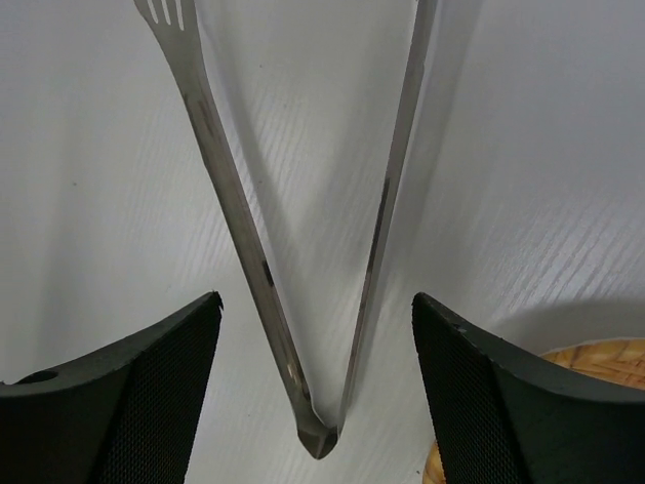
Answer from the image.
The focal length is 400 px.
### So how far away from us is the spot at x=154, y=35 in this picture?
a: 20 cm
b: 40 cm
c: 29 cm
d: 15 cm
a

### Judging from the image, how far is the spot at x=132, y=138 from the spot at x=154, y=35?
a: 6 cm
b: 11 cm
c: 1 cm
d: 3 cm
a

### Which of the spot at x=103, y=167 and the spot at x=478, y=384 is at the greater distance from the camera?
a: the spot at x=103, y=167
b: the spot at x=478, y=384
a

